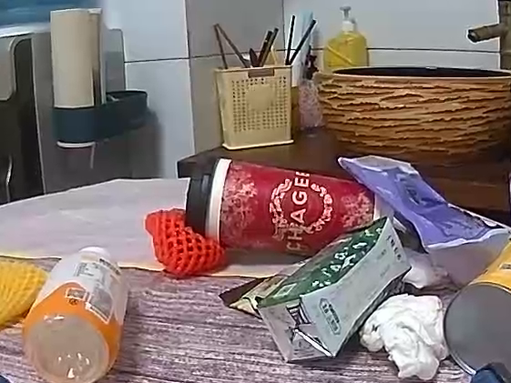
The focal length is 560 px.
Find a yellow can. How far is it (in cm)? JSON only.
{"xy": [501, 319], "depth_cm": 30.8}
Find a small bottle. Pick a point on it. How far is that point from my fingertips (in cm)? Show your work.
Where the fingertips would meet: pixel (241, 360), depth: about 13.1 cm
Small bottle: pixel (76, 319), depth: about 31.1 cm
Ahead = object depth - fingertip depth = 31.1 - 13.1 = 18.0 cm
Right of the fingertips: about -9.6 cm
Down from the fingertips: about 2.6 cm
Straight-line distance = sqrt(ahead^2 + right^2 + down^2) = sqrt(18.0^2 + (-9.6)^2 + 2.6^2) = 20.6 cm
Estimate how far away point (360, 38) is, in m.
1.187
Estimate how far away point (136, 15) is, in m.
1.041
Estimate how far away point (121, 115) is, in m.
0.964
